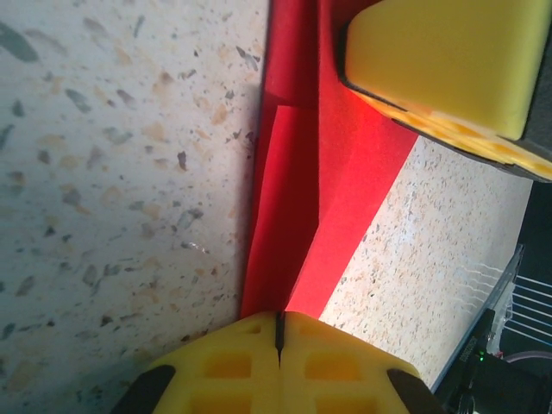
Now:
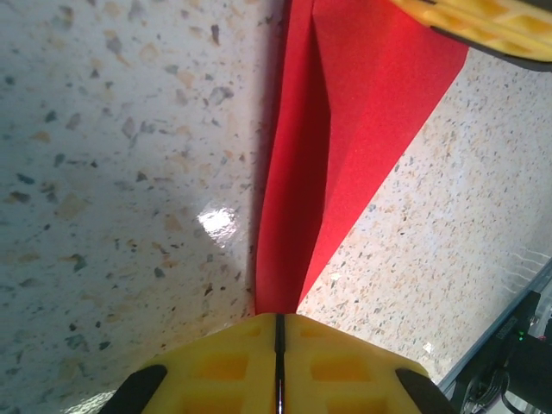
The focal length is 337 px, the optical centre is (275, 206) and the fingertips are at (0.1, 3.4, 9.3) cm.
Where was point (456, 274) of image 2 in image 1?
[422, 315]
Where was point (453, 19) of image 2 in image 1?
[417, 121]
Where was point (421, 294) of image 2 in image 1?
[392, 343]
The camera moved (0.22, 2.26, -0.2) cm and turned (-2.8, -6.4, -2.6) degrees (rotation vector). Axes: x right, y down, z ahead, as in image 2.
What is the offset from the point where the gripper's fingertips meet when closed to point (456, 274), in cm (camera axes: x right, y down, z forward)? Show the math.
Match in image 1: (422, 315)
Lens distortion: small
Without the rotation = (422, 315) rotated by (2.8, 6.4, 2.6) degrees = (461, 310)
Disparity in y = 310 - 274 = 36 px
Pixels from centre = 310 - 206 = 104 px
Depth = (focal length · move down - pixels from centre · move ahead) / disparity = (337 · 2.26 - 104 · (-0.2)) / 36 = (761.62 - (-20.8)) / 36 = 782.42 / 36 = 21.7 cm
Right of the camera = (x - centre x) · depth / focal length = (456 - 275) · 21.7 / 337 = 11.7 cm
Down from the camera = (y - centre y) · depth / focal length = (274 - 206) · 21.7 / 337 = 4.4 cm
From the fingertips = (right, down, depth) - fingertips = (11.7, 4.4, 21.7) - (0.1, 3.4, 9.3) = (11.6, 1.0, 12.4) cm
Between the fingers? no
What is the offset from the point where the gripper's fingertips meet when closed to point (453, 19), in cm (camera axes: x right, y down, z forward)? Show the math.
Match in image 1: (417, 121)
Lens distortion: small
Without the rotation = (417, 121) rotated by (2.8, 6.4, 2.6) degrees = (471, 106)
Disparity in y = 106 - 19 = 87 px
Pixels from centre = 106 - 206 = -100 px
Depth = (focal length · move down - pixels from centre · move ahead) / disparity = (337 · 2.26 - (-100) · (-0.2)) / 87 = (761.62 - 20) / 87 = 741.62 / 87 = 8.5 cm
Right of the camera = (x - centre x) · depth / focal length = (453 - 275) · 8.5 / 337 = 4.5 cm
Down from the camera = (y - centre y) · depth / focal length = (19 - 206) · 8.5 / 337 = -4.7 cm
From the fingertips = (right, down, depth) - fingertips = (4.5, -4.7, 8.5) - (0.1, 3.4, 9.3) = (4.4, -8.1, -0.8) cm
Between the fingers? no
